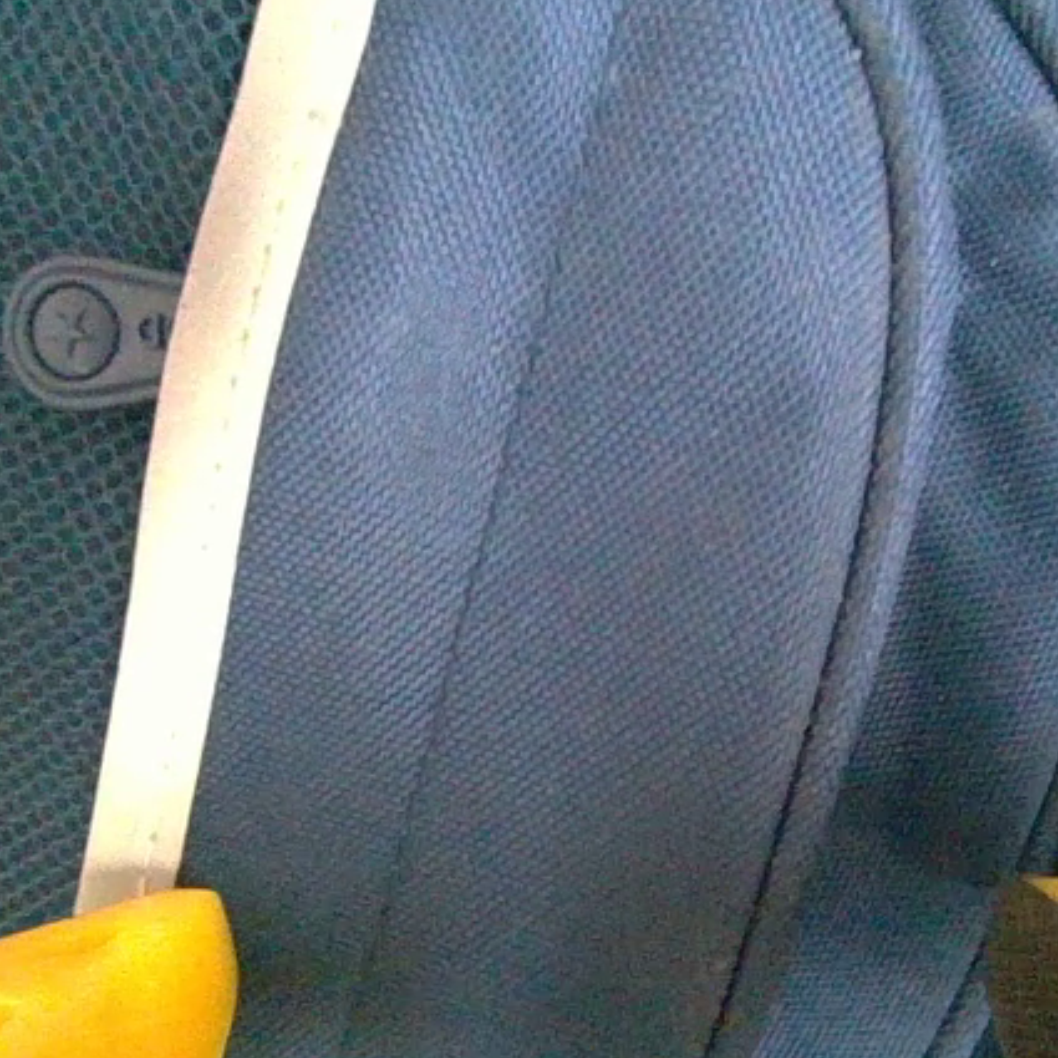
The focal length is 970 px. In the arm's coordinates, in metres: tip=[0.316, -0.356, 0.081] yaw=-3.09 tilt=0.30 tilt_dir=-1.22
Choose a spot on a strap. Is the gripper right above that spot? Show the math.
Strap: at (309, 31)
Going straight down, the gripper lands at: (617, 926)
Gap right in the picture ≈ -0.024 m
Gap up in the picture ≈ 0.080 m
Picture right, in the arm's axes = (cos(yaw), sin(yaw)) = (cos(-3.09), sin(-3.09)) = (-0.999, -0.052)
Picture up, in the arm's axes = (-sin(yaw), cos(yaw)) = (0.052, -0.999)
Move = gap right × picture right + gap up × picture up = -0.024 × (-0.999, -0.052) + 0.080 × (0.052, -0.999) = (0.028, -0.079) m
Goal = tip + move = (0.316, -0.356) + (0.028, -0.079) = (0.344, -0.435) m
Distance to move = √(0.028² + (-0.079)²) = 0.084 m
Lined up (within 0.02 m)? 0.084 ≥ 0.02, so no
